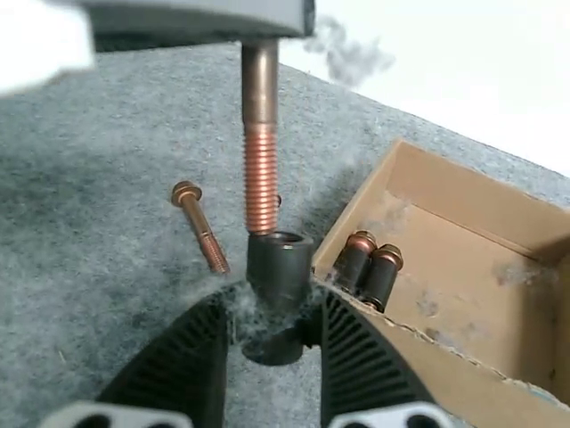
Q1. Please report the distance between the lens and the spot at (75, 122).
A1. 0.328 meters

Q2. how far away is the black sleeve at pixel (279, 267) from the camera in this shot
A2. 0.105 meters

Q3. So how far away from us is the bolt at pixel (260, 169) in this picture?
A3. 0.112 meters

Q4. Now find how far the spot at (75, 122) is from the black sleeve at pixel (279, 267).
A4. 0.297 meters

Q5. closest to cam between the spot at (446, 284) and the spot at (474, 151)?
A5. the spot at (446, 284)

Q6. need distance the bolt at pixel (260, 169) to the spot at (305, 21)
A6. 0.044 meters

